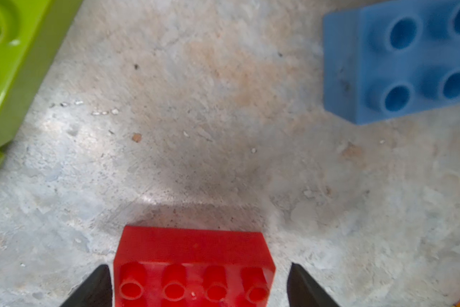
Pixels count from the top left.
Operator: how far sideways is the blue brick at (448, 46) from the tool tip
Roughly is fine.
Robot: 7 centimeters right.
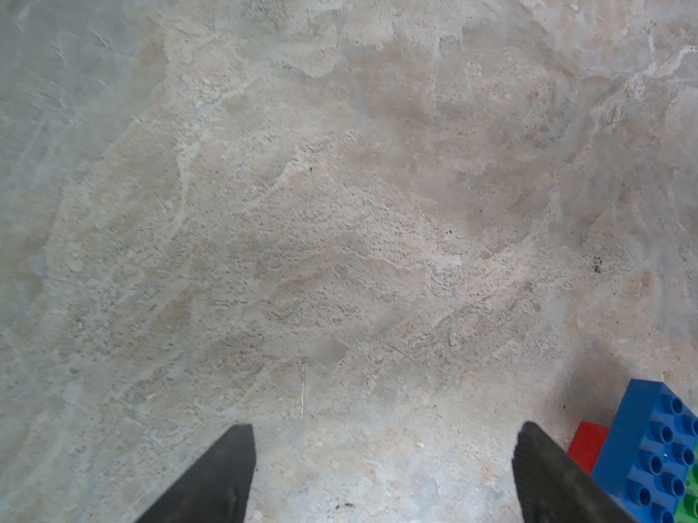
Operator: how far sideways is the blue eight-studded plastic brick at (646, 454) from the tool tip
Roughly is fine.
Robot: 12 centimeters right.
